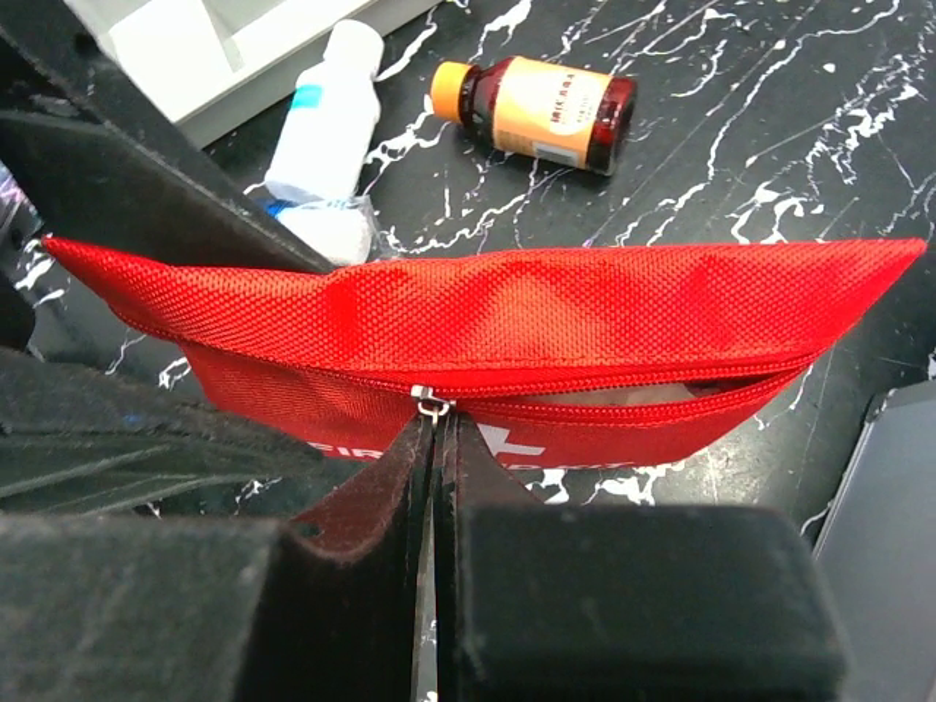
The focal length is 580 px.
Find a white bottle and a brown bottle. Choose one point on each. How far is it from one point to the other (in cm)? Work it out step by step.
White bottle: at (332, 116), depth ≈ 29.5 cm
Brown bottle: at (563, 116), depth ≈ 26.4 cm
Gap in the image plane ≈ 11.5 cm
Depth gap = 29.5 − 26.4 = 3.1 cm
Straight-line distance = √(gap in the image plane² + depth gap²) = √(11.5² + 3.1²) = 11.9 cm
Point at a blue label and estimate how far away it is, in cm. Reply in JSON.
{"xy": [307, 95], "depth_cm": 29.5}
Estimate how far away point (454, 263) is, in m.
0.124
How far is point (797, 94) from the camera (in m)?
0.283
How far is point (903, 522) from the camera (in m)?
0.187
